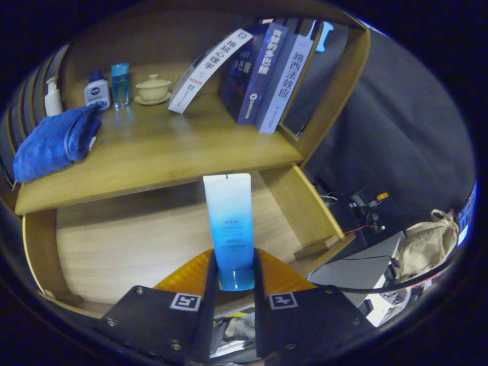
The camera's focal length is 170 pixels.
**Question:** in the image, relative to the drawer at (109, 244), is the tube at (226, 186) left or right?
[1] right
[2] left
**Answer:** 1

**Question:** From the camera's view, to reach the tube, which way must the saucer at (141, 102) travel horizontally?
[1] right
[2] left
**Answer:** 1

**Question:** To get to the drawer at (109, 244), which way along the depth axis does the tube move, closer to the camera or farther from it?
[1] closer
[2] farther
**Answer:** 2

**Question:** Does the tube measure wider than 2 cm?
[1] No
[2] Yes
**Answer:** 2

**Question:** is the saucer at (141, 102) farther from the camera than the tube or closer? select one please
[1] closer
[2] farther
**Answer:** 2

